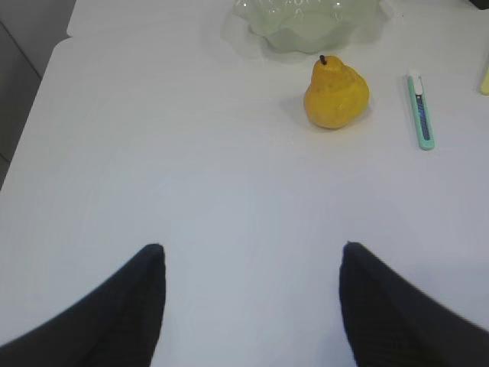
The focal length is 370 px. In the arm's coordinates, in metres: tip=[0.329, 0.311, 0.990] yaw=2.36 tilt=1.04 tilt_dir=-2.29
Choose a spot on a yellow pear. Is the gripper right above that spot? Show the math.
Yellow pear: pixel (335, 95)
Going straight down, the gripper lands: below the picture
Offset right in the picture: about 0.079 m
Offset up in the picture: about 0.273 m
Picture right, in the arm's axes = (cos(yaw), sin(yaw)) = (cos(2.36), sin(2.36)) = (-0.710, 0.704)
Picture up, in the arm's axes = (-sin(yaw), cos(yaw)) = (-0.704, -0.710)
Move = offset right * picture right + offset up * picture up = 0.079 * (-0.710, 0.704) + 0.273 * (-0.704, -0.710) = (-0.248, -0.138) m
New position = tip + move = (0.329, 0.311) + (-0.248, -0.138) = (0.081, 0.173) m
Distance to move = sqrt((-0.248)^2 + (-0.138)^2) = 0.284 m
Lined up (within 0.02 m)? 0.284 >= 0.02, so no
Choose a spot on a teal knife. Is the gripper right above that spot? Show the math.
Teal knife: pixel (419, 111)
Going straight down, the gripper lands: below the picture
Offset right in the picture: about 0.183 m
Offset up in the picture: about 0.286 m
Picture right, in the arm's axes = (cos(yaw), sin(yaw)) = (cos(2.36), sin(2.36)) = (-0.710, 0.704)
Picture up, in the arm's axes = (-sin(yaw), cos(yaw)) = (-0.704, -0.710)
Move = offset right * picture right + offset up * picture up = 0.183 * (-0.710, 0.704) + 0.286 * (-0.704, -0.710) = (-0.331, -0.074) m
New position = tip + move = (0.329, 0.311) + (-0.331, -0.074) = (-0.002, 0.237) m
Distance to move = sqrt((-0.331)^2 + (-0.074)^2) = 0.339 m
Lined up (within 0.02 m)? 0.339 >= 0.02, so no
